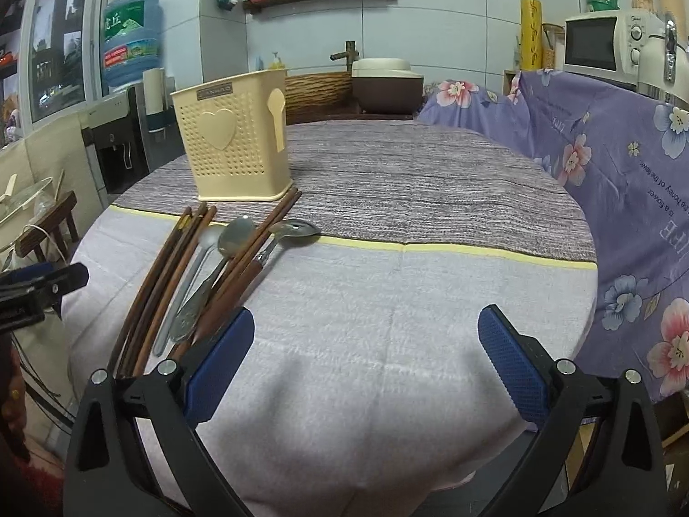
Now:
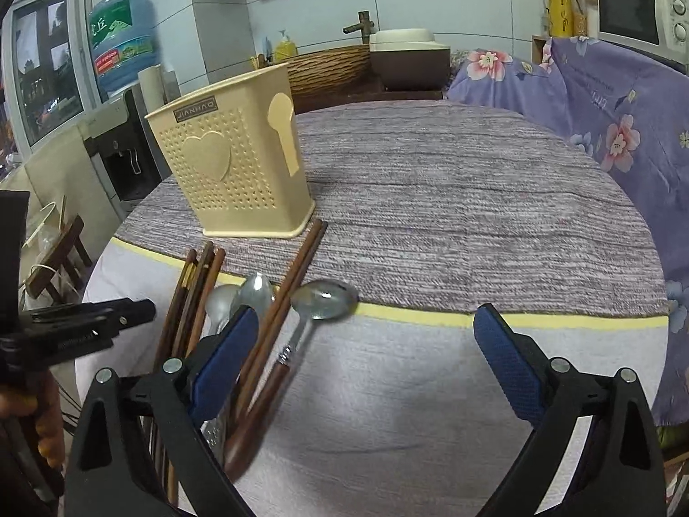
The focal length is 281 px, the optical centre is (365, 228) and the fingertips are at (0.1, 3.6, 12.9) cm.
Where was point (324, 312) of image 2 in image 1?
[293, 234]
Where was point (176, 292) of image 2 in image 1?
[173, 232]
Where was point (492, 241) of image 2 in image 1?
[430, 205]
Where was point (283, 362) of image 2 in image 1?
[258, 260]
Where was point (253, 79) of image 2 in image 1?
[262, 73]
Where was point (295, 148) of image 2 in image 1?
[283, 134]
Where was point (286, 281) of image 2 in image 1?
[266, 222]
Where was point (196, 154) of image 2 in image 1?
[207, 127]
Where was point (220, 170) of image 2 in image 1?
[225, 140]
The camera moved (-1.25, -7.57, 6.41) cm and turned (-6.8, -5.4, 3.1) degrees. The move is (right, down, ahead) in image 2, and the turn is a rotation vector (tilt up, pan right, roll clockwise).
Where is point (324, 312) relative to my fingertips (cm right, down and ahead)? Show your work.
In image 1: (293, 234)
Lens distortion: small
Without the rotation = (293, 234) rotated by (6.8, 5.4, -3.1) degrees = (320, 204)
Parallax in y = 204 - 312 = -108 px
Pixels from centre = 204 - 228 = -24 px
Depth = (focal length × move down - pixels from centre × move ahead) / parallax = (281 × (-7.57) - (-24) × 6.41) / (-108) = (-2127.17 - (-153.84)) / (-108) = -1973.33 / (-108) = 18.3 cm
Right of the camera ≈ -2.8 cm
Down from the camera ≈ 5.7 cm
From the fingertips = (right, down, depth) - fingertips = (-2.8, 5.7, 18.3) - (0.1, 3.6, 12.9) = (-2.9, 2.1, 5.4) cm
Would closing now pinch that exact spot? no
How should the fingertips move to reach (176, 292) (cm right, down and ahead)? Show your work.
In image 1: (173, 232)
Lens distortion: too large to triangulate
Depth by eye ≈ 21.4 cm
Right of the camera ≈ -17.6 cm
Down from the camera ≈ 6.0 cm
From the fingertips = (right, down, depth) - fingertips = (-17.6, 6.0, 21.4) - (0.1, 3.6, 12.9) = (-17.7, 2.4, 8.5) cm
Would closing now pinch that exact spot? no
